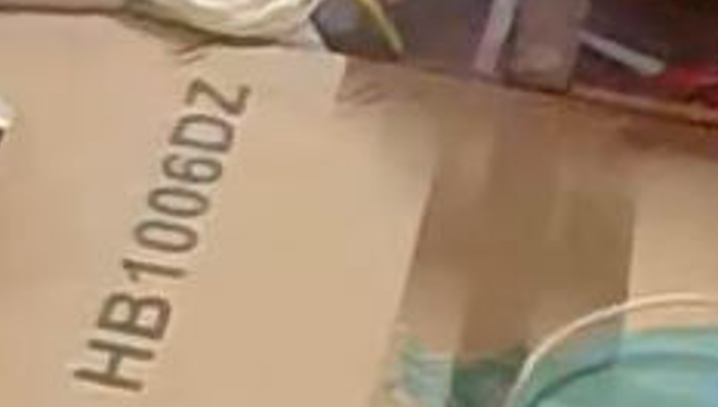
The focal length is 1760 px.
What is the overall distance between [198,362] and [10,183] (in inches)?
5.80

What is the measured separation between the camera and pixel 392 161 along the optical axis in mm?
839

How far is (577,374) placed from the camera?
75.1cm

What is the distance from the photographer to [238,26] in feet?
2.93

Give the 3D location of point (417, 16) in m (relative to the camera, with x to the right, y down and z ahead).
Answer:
(0.030, -0.095, 0.907)

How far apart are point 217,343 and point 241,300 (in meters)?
0.03

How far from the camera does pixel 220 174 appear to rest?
0.83 meters

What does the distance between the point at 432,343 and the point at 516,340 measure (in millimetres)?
35

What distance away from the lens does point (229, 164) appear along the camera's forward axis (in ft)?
2.73

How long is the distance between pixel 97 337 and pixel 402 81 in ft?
0.73

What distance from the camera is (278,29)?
89.3 cm

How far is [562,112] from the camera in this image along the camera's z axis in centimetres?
86.9

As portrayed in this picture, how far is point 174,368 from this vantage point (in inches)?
29.26

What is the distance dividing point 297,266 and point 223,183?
0.213 feet

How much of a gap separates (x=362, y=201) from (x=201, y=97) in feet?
0.34

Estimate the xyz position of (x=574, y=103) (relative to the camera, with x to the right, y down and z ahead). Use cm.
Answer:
(10.4, -4.9, 87.1)

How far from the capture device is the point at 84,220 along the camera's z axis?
0.80 meters

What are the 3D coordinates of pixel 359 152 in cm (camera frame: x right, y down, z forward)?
(0.0, -2.4, 84.3)
